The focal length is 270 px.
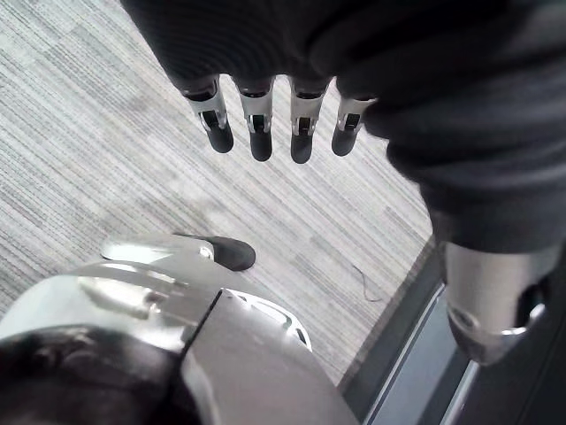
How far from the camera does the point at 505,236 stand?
0.213ft

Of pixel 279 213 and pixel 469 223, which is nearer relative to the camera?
pixel 469 223

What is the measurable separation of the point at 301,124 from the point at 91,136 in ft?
1.762

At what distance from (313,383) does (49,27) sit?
755 millimetres

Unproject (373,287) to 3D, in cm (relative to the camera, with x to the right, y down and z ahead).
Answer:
(19.7, 16.1, 65.1)

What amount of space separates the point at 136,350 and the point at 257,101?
12.4cm

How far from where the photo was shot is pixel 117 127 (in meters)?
0.528

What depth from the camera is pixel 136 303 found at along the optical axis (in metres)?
0.131

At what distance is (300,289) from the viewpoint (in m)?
0.603

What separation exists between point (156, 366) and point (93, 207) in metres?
0.523

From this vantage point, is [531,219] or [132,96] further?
[132,96]

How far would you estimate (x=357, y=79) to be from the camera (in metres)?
0.063

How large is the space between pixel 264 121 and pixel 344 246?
0.517 meters

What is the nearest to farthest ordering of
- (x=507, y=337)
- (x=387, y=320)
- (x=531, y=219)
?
(x=531, y=219) → (x=507, y=337) → (x=387, y=320)

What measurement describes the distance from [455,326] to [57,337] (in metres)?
0.146

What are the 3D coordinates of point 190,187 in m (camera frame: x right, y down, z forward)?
(-0.208, -0.068, 0.556)

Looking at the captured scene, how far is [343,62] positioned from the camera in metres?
0.062

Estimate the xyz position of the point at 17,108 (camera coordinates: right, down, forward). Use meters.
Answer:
(-0.502, -0.204, 0.487)

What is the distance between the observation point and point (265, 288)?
584 mm

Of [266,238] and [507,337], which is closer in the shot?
[507,337]

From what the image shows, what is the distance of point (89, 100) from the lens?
0.519 m

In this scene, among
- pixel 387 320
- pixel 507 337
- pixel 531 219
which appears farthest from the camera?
pixel 387 320

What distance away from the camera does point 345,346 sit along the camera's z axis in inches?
24.22
